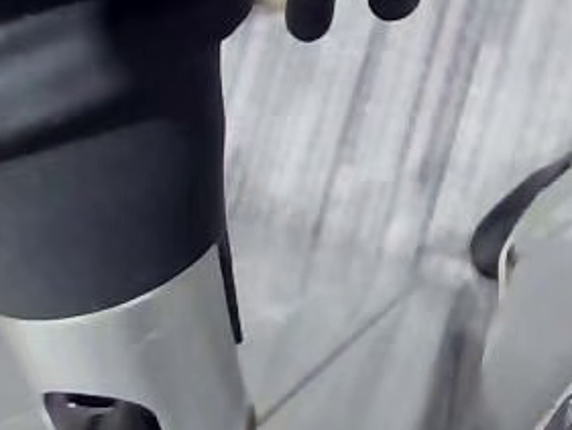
(1) From the camera's point of view, is point x=290, y=159 or point x=161, y=414 farther away?
Solution: point x=290, y=159
(2) How far away from the viewer does point x=306, y=90 sit, in centimetres? Roughly is fine. Leave out the unit.
Solution: 63
(3) Depth estimate for point x=516, y=166, please. In centimetres, please. Roughly is fine. Leave out the unit.
Solution: 58
(4) Taking depth into account, what's the distance between point x=306, y=90 and point x=290, y=159, in centimetres? Roughly is fine. Leave out the unit.
Solution: 7
(5) Which is nearer to the camera, would you say: point x=273, y=190 or point x=161, y=331?
Solution: point x=161, y=331
(6) What is the depth value of point x=520, y=137, in centimetres? Roughly is fine. Leave out the unit.
Solution: 58
(7) From point x=161, y=331, how far is point x=520, y=137, in centimetres? Roughly is fine. Leave out the unit.
Solution: 56
